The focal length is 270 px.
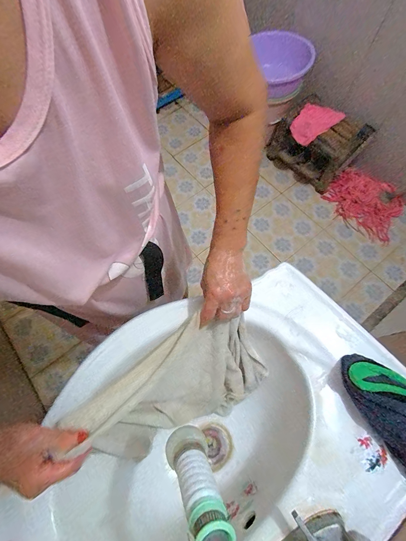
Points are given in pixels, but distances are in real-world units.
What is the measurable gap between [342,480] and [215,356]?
0.231m

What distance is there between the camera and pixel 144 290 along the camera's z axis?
501mm

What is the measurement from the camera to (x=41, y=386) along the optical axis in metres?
0.549

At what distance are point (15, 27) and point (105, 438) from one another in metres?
0.464

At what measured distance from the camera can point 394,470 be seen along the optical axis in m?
0.338

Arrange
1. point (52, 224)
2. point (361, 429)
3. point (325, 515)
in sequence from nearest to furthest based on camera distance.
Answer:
point (52, 224), point (325, 515), point (361, 429)

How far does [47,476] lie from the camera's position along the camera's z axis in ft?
0.913

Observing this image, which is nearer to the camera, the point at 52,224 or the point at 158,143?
the point at 52,224

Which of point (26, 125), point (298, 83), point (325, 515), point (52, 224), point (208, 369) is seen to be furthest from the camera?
point (298, 83)

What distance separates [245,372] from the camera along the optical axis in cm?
47.1

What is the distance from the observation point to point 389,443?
0.349 meters

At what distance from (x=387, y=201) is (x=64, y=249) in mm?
1522

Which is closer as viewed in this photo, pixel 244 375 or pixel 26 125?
pixel 26 125

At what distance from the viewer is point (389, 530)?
31.0 cm

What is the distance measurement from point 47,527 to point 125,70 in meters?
0.520

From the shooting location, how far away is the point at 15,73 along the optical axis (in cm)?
15.1

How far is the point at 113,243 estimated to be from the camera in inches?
12.02

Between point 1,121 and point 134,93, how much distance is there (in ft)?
0.302

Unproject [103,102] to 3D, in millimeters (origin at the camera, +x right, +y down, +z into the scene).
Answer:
(-69, -118, 188)

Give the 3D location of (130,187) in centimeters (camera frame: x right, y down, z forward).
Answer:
(-6.9, -7.9, 25.6)

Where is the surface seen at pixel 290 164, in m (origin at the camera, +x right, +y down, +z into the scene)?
(0.489, -0.594, 1.501)

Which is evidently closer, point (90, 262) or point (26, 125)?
point (26, 125)

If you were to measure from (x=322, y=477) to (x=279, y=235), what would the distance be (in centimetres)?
117.8
